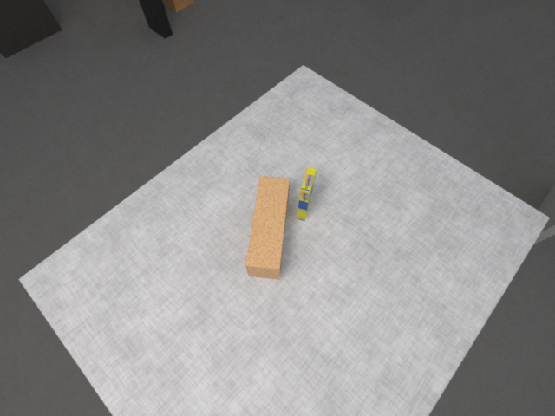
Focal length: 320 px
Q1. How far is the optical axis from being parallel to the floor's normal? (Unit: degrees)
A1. Around 27°

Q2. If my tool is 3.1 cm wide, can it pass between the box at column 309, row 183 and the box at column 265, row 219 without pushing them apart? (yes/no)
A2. No

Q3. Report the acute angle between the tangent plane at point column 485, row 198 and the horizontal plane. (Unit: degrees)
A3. Around 0°

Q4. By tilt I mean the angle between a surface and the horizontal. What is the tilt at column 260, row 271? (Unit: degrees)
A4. Around 90°

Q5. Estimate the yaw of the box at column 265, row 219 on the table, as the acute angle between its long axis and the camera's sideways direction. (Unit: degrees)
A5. Around 84°

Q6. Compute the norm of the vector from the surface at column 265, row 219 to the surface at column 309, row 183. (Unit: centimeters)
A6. Around 10.0 cm

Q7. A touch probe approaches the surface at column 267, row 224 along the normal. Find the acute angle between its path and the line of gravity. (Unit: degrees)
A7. Around 0°

